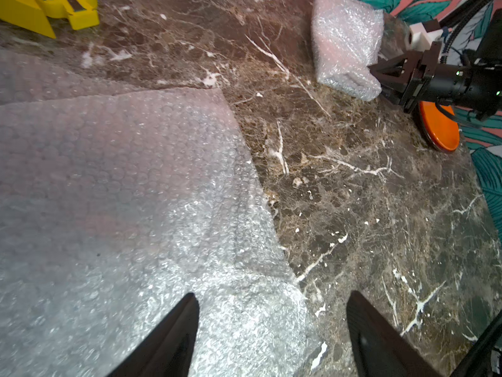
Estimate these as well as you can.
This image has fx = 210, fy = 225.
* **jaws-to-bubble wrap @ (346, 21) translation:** 13 centimeters to the right, then 16 centimeters up, then 39 centimeters forward
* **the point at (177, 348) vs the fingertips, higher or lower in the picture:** lower
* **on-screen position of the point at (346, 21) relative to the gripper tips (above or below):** above
